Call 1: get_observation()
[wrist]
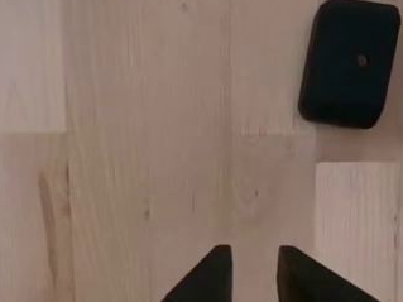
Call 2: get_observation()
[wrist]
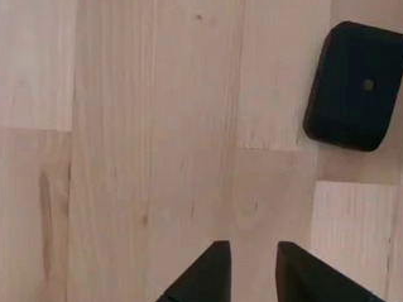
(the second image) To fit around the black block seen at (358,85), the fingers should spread 0.04 m.
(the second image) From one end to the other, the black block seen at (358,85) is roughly 0.06 m.
